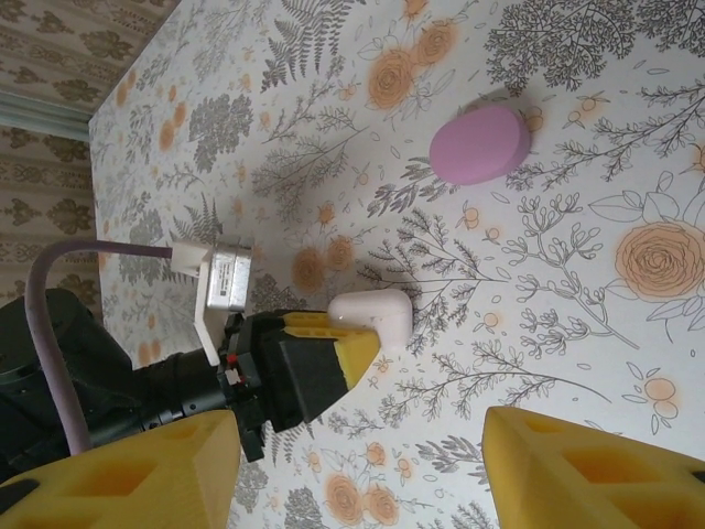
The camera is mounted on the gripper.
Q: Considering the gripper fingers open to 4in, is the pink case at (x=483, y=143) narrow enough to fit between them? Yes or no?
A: yes
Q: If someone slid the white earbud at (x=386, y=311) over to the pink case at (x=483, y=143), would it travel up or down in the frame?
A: up
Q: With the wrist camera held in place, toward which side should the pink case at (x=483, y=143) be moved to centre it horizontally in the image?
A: left
